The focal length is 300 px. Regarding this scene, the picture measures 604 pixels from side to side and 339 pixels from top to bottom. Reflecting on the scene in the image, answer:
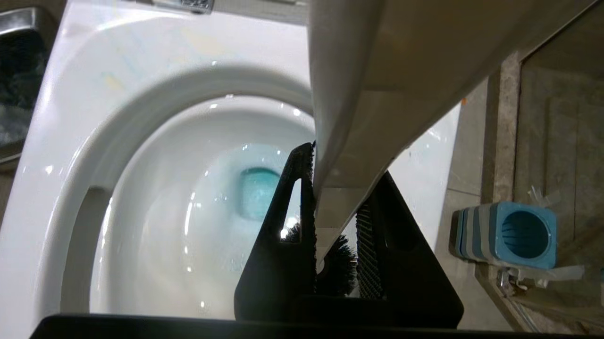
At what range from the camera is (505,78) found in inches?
27.18

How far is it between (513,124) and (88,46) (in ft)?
2.542

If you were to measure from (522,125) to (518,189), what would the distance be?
14.8cm

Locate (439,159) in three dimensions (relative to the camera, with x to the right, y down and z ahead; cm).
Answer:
(12.5, -0.8, 27.6)

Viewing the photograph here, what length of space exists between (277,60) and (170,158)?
0.180 m

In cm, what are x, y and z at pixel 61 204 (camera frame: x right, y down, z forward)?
(-21.0, 3.1, 26.1)

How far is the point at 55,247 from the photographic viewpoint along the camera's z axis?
258 millimetres

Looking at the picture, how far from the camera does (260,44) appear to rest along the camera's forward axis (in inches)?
11.61

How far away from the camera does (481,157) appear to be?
0.695 metres

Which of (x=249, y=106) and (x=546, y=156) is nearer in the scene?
(x=249, y=106)

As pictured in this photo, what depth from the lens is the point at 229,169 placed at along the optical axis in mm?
428

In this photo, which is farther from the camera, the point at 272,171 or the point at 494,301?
the point at 494,301

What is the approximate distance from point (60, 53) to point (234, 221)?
270 mm

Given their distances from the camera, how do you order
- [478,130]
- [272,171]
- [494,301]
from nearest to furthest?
[272,171] < [494,301] < [478,130]

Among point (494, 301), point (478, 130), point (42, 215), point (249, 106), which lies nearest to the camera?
point (42, 215)

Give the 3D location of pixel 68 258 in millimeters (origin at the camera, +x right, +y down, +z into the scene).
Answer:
(-211, 81, 270)

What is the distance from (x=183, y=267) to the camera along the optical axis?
382 millimetres

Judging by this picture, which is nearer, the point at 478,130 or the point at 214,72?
the point at 214,72

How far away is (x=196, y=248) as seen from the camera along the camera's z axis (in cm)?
39.6

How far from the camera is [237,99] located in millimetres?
338

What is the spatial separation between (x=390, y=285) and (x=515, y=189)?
70.8 centimetres

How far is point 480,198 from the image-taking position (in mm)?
666

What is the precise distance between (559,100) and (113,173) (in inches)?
36.19
